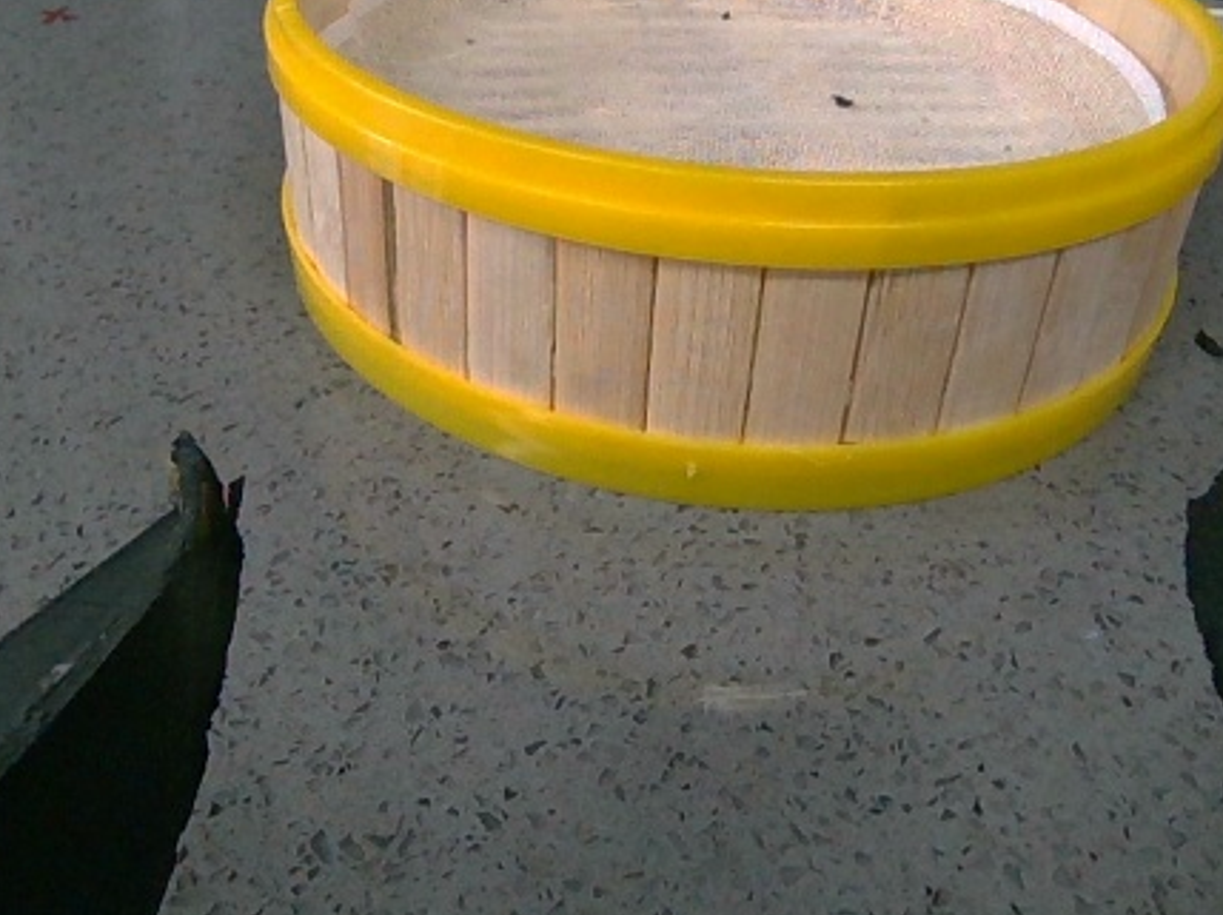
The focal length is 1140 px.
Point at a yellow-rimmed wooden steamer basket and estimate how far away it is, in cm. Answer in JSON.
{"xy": [631, 320], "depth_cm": 19.3}
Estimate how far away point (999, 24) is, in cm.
32.8
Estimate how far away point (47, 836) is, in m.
0.070
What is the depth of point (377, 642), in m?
0.181
